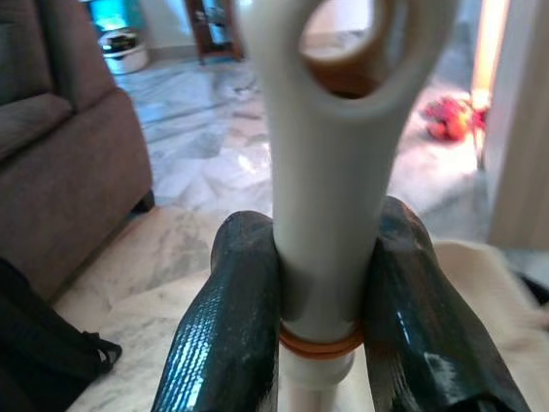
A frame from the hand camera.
whether the surface at x=475, y=165 is farther from the viewer than the surface at x=379, y=177
yes
What's the distance from my viewpoint to the surface at x=326, y=186?
about 6.5 cm
Going by depth from the camera, is the surface at x=377, y=265 the nearer one relative to the surface at x=493, y=120?
yes
With the surface at x=306, y=210 as zero, what's the depth of the surface at x=520, y=20?
about 75.9 cm
Where along the depth axis is the broom handle at x=330, y=169, counting from the camera?
about 6.3 cm
